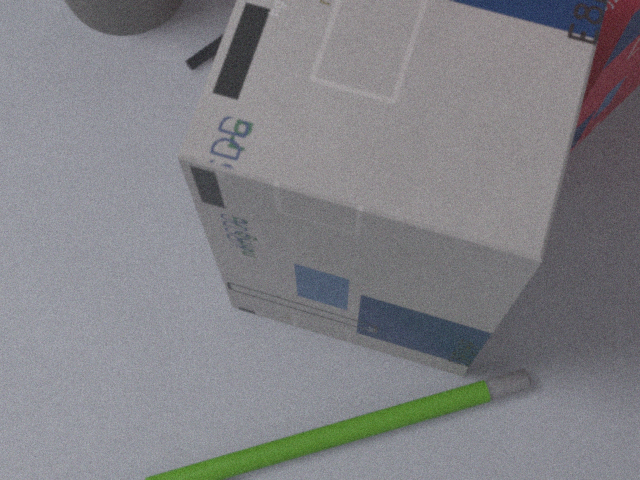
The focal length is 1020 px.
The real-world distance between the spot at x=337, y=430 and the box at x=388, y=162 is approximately 13.1 cm.
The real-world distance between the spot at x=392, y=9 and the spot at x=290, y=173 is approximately 4.4 cm.
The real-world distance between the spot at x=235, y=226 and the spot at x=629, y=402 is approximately 15.5 cm.
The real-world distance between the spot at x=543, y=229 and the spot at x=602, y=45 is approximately 7.9 cm.
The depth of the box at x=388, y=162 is 21.4 cm.
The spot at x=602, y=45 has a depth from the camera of 26.5 cm.
